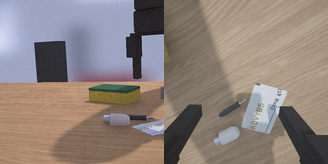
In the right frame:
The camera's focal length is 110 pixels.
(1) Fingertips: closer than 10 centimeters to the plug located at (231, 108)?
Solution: Yes
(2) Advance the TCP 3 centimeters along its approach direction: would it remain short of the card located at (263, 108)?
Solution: Yes
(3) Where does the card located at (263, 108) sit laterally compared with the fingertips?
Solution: It's 37 millimeters to the right.
